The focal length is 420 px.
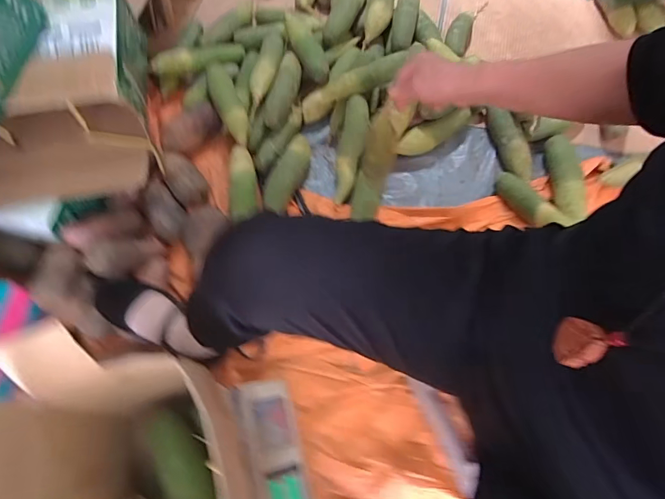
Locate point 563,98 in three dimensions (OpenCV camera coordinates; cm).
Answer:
(24.4, -15.9, 44.8)

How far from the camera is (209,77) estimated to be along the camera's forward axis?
893 mm

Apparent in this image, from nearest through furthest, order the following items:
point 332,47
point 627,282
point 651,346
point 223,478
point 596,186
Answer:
point 651,346
point 627,282
point 223,478
point 596,186
point 332,47

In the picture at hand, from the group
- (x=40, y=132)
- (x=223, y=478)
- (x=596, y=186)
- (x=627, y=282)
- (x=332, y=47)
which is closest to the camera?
(x=627, y=282)

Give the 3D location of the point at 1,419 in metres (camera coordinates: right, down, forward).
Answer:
(-0.285, 0.146, 0.351)

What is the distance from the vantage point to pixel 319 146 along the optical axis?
3.158 feet

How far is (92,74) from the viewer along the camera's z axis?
25.12 inches

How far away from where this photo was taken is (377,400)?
2.445ft

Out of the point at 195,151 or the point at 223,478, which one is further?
the point at 195,151

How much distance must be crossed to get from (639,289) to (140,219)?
2.651 ft

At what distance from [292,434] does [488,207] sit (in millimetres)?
590

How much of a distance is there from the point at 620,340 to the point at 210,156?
83.8 cm

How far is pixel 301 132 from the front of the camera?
37.46 inches

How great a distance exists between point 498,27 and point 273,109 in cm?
65.9

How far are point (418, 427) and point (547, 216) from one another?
1.578ft

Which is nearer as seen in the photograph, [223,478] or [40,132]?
[223,478]

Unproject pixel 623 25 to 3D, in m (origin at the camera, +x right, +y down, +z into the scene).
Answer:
(0.747, -0.578, 1.095)

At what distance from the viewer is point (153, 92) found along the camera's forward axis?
0.995m

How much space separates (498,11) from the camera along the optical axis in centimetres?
113.3

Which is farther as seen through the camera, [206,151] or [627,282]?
[206,151]

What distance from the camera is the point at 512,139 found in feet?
2.987

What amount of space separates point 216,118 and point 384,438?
733mm

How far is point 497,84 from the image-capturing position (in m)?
0.469
